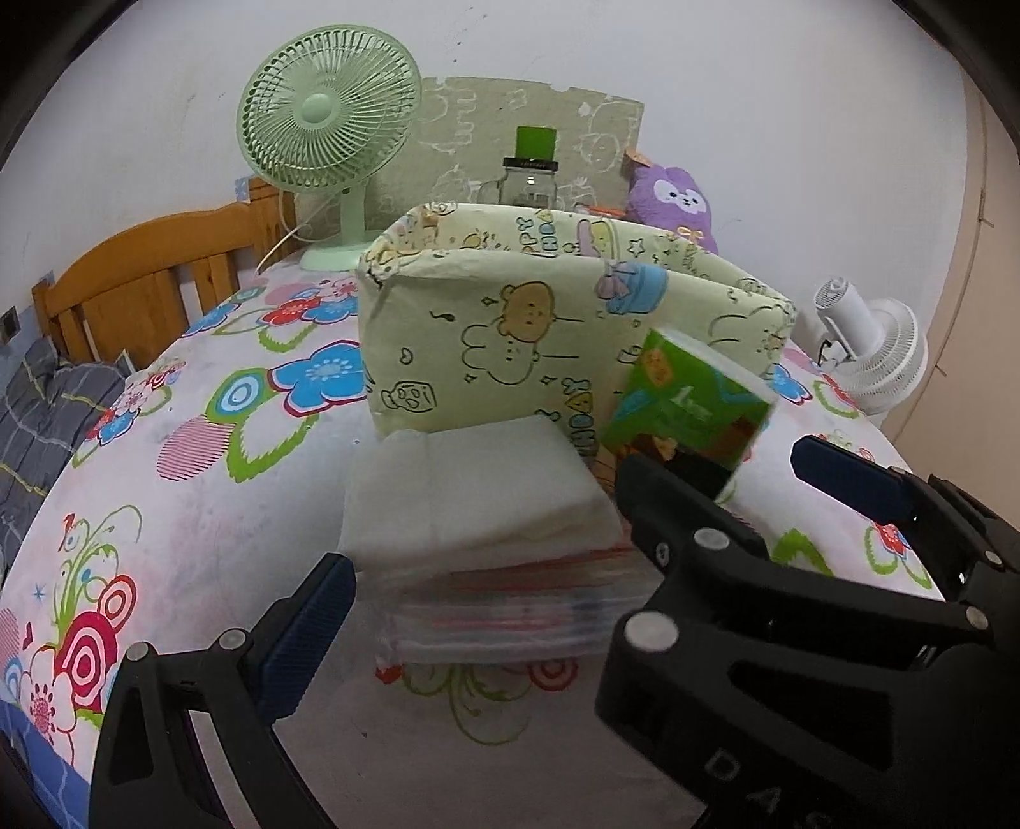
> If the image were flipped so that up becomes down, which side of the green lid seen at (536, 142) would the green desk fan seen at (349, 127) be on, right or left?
Left.
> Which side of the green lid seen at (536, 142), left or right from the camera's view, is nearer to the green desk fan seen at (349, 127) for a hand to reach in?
Left.
